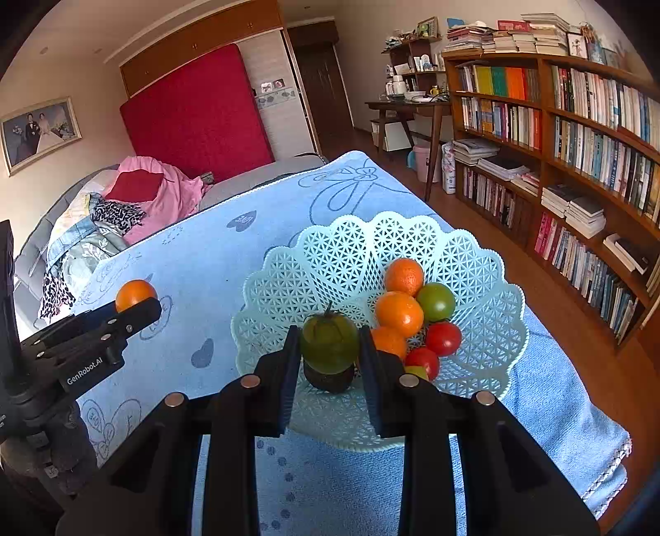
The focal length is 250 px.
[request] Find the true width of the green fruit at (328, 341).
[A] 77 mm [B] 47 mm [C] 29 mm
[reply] [C]
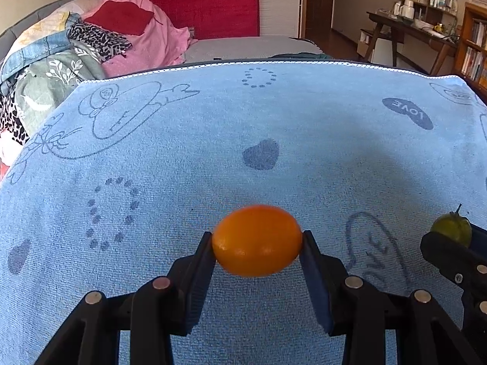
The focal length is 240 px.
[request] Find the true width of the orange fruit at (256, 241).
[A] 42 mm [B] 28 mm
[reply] [A]
